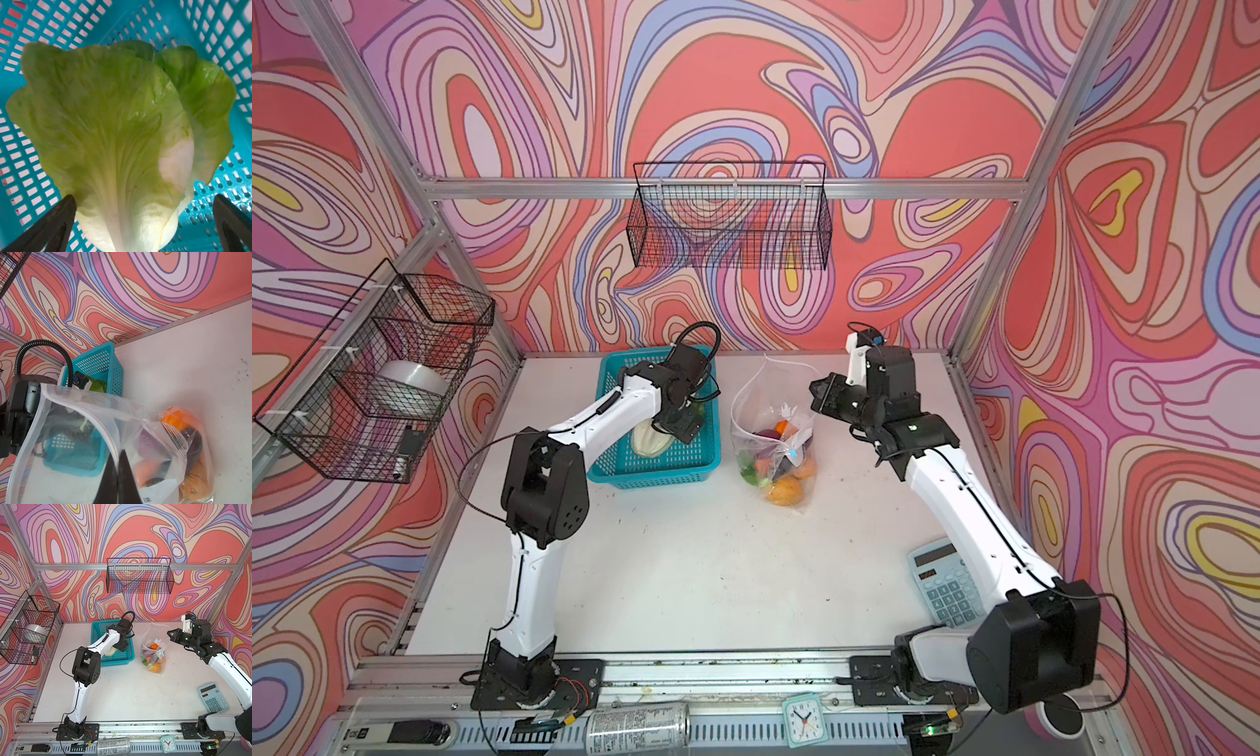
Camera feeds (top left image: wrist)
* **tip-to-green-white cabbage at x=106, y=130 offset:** 2.0cm to the left, 4.9cm up, 0.7cm forward.
